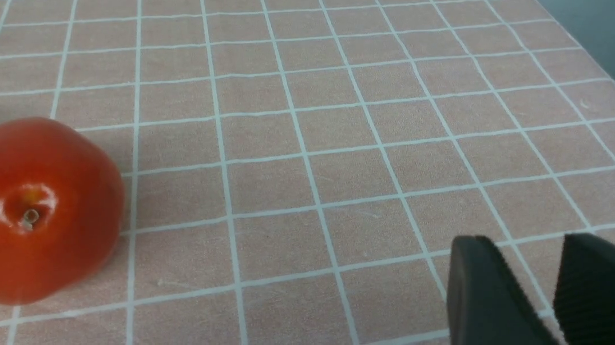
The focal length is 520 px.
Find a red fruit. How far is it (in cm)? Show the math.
Position in the image: (32, 184)
Edge pixels: (33, 117), (33, 301)
Span in pixels = 301 - 117 = 184 px
Real span ~ 7.1 cm
Depth = focal length * real span / span in pixels = 520 * 7.1 / 184 = 20.1 cm
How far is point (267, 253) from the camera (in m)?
0.246
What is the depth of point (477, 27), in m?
0.394
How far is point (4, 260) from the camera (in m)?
0.181
